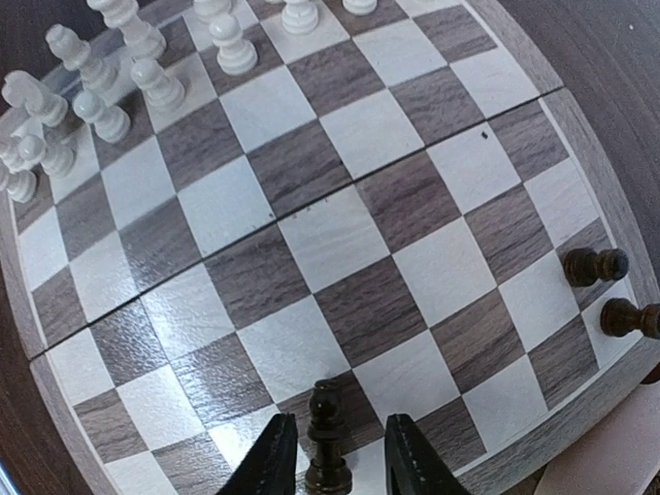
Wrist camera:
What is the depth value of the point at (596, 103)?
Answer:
approx. 0.155 m
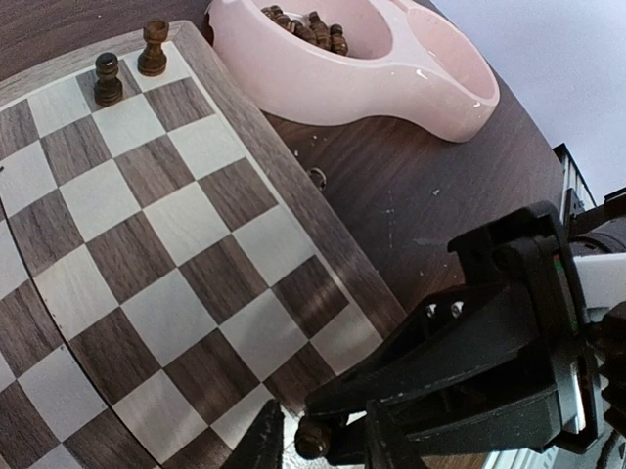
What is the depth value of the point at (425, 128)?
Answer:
approx. 0.280 m
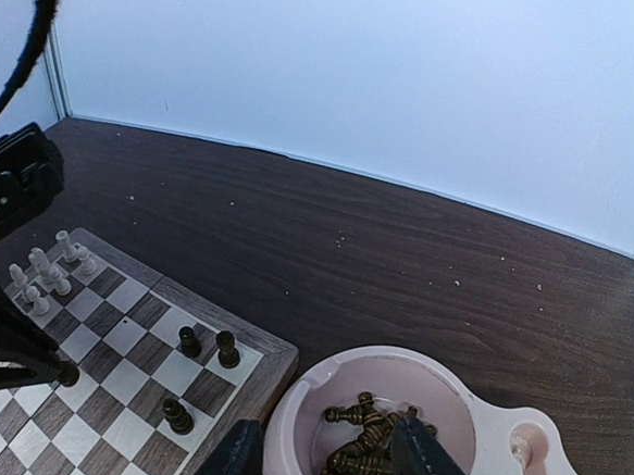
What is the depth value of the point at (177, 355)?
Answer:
approx. 0.262 m
